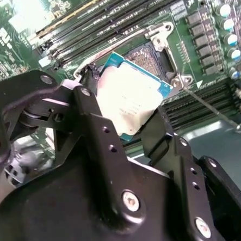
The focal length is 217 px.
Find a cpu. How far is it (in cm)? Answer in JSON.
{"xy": [132, 96], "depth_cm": 14.5}
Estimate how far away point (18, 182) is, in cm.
29.9
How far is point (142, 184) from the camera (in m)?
0.083
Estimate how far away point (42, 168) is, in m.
0.313
